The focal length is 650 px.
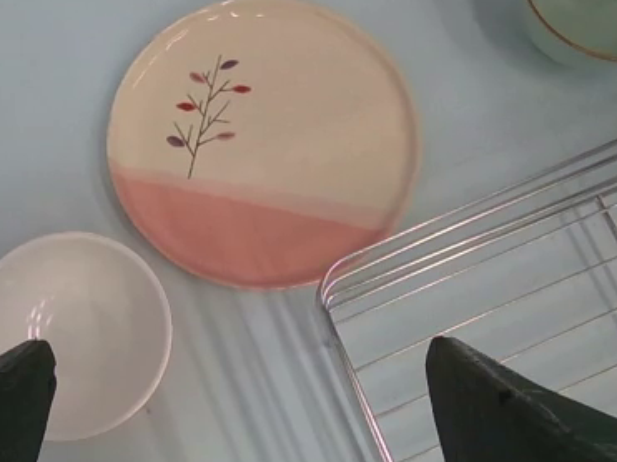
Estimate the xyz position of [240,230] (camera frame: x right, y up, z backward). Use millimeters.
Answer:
(-45, 0, -426)

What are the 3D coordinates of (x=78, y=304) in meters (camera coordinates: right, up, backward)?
(-0.146, -0.047, -0.398)

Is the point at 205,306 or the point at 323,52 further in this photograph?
the point at 323,52

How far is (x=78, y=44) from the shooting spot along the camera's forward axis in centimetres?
45.3

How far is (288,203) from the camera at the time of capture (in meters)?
0.434

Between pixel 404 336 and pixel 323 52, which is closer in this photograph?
pixel 404 336

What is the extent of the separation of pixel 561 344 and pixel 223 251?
0.747ft

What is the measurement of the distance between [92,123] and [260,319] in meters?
0.176

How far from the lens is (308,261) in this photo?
1.393 feet

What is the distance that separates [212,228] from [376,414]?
6.27 inches

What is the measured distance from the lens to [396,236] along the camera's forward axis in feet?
1.429

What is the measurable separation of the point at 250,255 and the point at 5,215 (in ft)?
0.539

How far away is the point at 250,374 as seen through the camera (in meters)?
0.405

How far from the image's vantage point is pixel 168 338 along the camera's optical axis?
377mm

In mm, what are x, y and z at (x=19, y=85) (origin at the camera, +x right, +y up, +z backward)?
(-201, 101, -439)

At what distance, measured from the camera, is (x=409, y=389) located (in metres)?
0.415

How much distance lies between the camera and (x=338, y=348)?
0.408 metres

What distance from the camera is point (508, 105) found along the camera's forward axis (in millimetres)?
477

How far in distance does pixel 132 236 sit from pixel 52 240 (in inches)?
2.22

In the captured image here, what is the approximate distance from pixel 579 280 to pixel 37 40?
0.406 metres

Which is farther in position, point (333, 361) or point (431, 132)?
point (431, 132)
